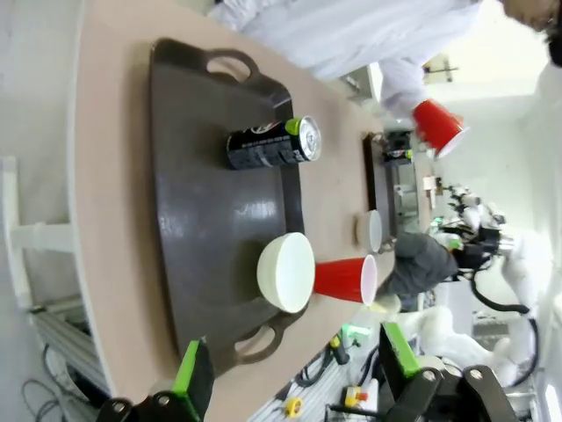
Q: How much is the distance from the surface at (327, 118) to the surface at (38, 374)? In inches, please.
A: 48.2 inches
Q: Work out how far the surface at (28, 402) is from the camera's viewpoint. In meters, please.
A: 0.733 meters
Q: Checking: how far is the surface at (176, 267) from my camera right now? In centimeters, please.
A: 34.4 centimeters
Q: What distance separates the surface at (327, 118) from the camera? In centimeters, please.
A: 70.2 centimeters
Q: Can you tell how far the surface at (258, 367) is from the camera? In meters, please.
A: 0.444 meters
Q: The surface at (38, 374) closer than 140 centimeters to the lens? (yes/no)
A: yes
